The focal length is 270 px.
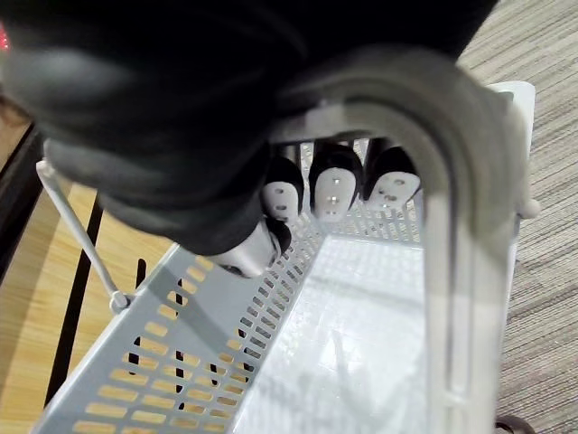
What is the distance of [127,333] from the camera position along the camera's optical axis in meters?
0.192

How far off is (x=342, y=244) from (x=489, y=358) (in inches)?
12.68

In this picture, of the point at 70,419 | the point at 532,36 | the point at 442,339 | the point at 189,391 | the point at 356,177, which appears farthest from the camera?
the point at 532,36

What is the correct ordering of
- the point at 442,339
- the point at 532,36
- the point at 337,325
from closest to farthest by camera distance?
the point at 442,339 < the point at 337,325 < the point at 532,36

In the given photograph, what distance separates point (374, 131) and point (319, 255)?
0.331 meters

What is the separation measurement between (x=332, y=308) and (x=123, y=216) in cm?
30.2

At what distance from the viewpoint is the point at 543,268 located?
487 mm

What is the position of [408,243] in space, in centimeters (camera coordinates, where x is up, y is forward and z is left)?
(-1.9, 33.5, -15.6)

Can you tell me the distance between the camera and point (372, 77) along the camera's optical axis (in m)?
0.054

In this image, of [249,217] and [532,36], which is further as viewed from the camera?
[532,36]

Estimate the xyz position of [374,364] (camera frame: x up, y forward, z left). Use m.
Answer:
(-0.140, 0.281, -0.095)

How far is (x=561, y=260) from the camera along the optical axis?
1.555 feet

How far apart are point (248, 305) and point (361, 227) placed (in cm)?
17.4

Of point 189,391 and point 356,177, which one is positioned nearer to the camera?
point 356,177

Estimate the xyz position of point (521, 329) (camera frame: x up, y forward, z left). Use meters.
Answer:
(-0.173, 0.461, -0.408)

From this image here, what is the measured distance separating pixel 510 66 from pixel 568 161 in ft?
1.255

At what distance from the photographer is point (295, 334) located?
1.092 feet

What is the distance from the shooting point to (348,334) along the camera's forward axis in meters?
0.310

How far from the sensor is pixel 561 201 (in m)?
0.530

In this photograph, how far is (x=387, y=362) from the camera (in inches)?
10.89

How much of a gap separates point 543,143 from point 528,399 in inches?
21.49

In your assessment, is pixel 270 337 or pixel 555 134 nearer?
pixel 270 337

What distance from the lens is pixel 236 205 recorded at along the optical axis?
0.075 meters
